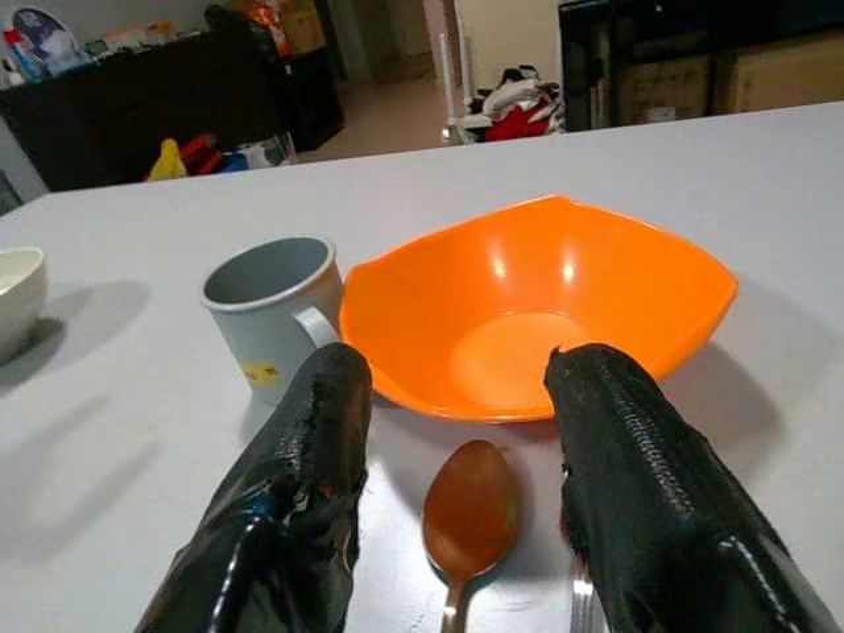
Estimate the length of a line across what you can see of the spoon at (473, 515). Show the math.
Real size: about 6.7 cm
Endpoints: (473, 441), (473, 594)
Apparent size = 594 - 441 = 153 px
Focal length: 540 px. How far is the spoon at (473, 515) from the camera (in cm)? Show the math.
Depth = focal length * real size / apparent size = 540 * 6.7 / 153 = 23.6 cm
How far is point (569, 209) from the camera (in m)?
0.343
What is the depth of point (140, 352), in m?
0.421
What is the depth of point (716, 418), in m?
0.256
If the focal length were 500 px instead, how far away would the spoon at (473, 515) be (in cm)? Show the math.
Depth = focal length * real size / apparent size = 500 * 6.7 / 153 = 21.9 cm
